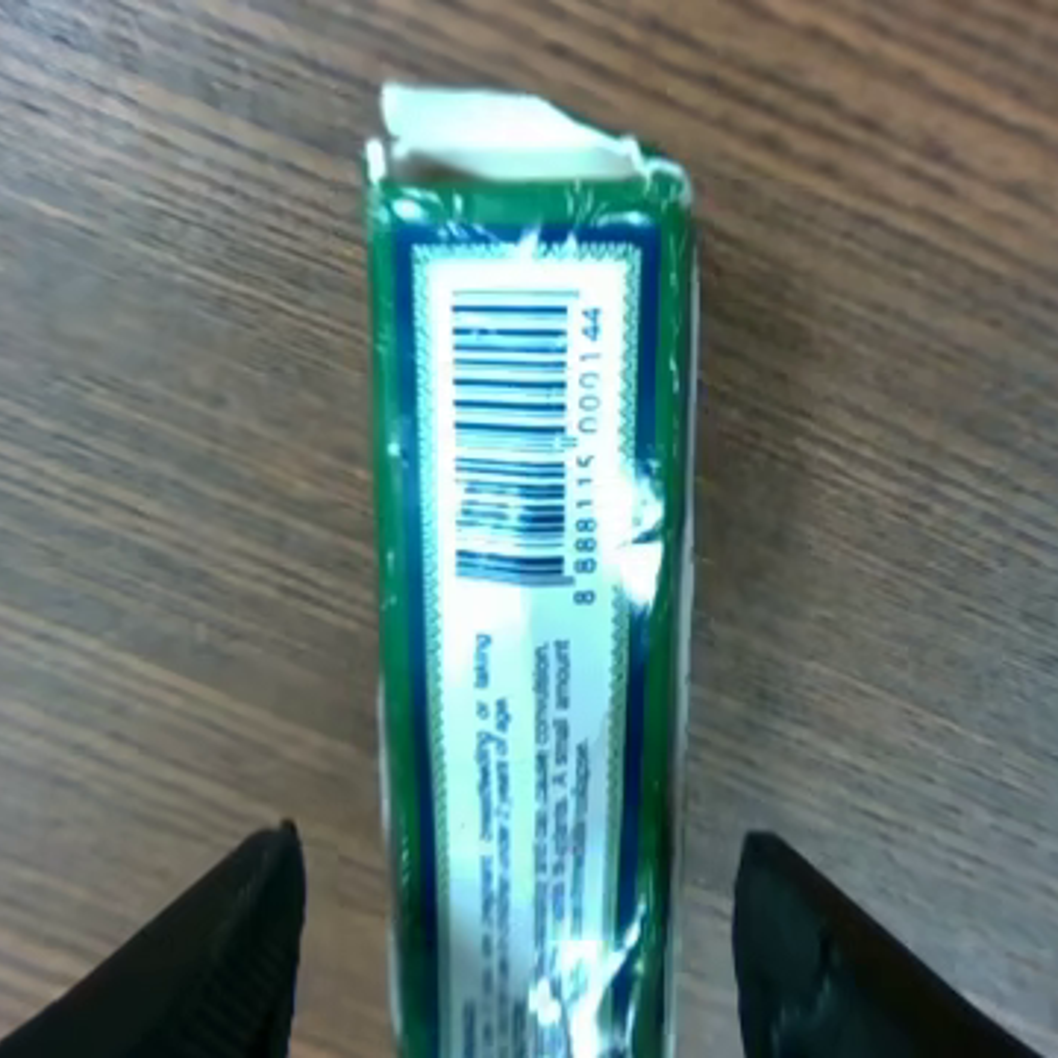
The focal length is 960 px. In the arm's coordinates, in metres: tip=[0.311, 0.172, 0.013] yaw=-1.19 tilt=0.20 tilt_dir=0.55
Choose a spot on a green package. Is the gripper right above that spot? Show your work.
Green package: at (530, 207)
Spot straight below the gripper: (515, 876)
Offset right in the image: about 0.002 m
Offset up in the image: about 0.063 m
Image right, in the arm's axes = (cos(yaw), sin(yaw)) = (cos(-1.19), sin(-1.19)) = (0.372, -0.928)
Image up, in the arm's axes = (-sin(yaw), cos(yaw)) = (0.928, 0.372)
Move = offset right * image right + offset up * image up = 0.002 * (0.372, -0.928) + 0.063 * (0.928, 0.372) = (0.059, 0.022) m
Goal = tip + move = (0.311, 0.172) + (0.059, 0.022) = (0.370, 0.194) m
Distance to move = sqrt(0.059^2 + 0.022^2) = 0.063 m
Lined up (within 0.02 m)? 0.063 >= 0.02, so no
